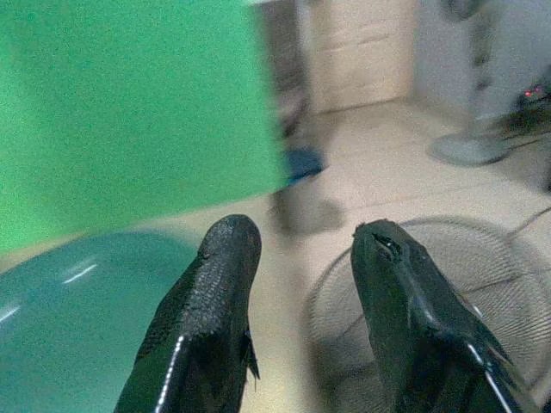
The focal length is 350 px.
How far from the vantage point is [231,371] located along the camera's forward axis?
67 millimetres

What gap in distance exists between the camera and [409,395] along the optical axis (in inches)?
2.63

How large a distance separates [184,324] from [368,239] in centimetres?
5.0

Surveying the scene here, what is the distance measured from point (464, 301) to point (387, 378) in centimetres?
2.5

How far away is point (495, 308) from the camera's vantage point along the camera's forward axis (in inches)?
25.46

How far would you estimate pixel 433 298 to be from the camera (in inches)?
2.50

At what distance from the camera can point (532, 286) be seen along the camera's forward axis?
60.0cm

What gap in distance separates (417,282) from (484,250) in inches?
24.88

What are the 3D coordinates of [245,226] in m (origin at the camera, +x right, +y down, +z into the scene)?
(-0.008, 0.005, 0.090)

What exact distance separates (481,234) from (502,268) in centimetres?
7.8

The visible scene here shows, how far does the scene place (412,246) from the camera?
0.077 metres

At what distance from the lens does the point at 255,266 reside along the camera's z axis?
92mm

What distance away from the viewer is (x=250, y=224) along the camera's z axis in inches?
3.62

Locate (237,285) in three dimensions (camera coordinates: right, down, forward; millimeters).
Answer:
(-8, 16, 71)

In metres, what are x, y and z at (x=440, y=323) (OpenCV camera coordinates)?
(0.028, 0.020, 0.059)

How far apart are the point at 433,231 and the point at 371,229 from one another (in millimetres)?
573

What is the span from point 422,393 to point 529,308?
2.328 feet

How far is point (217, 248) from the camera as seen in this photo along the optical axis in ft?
0.257
